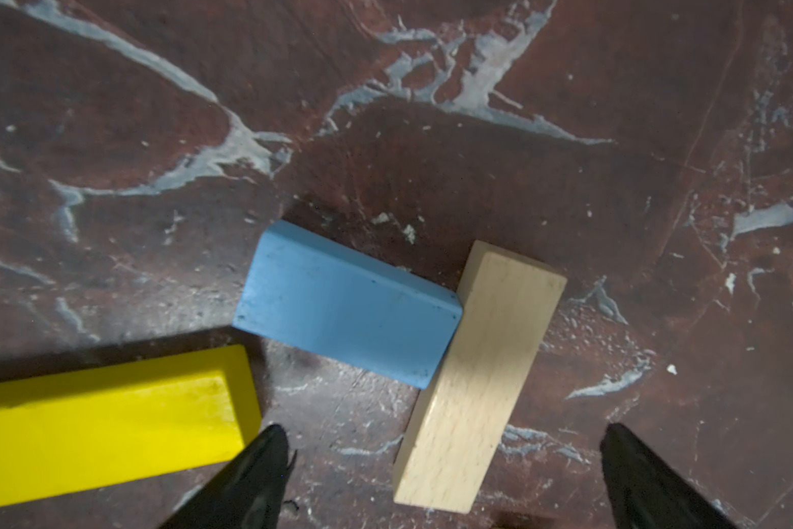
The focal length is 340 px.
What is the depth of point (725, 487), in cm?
16.9
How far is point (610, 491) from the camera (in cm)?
9.3
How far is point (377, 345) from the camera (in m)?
0.10
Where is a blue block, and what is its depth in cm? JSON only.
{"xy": [327, 300], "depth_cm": 9.8}
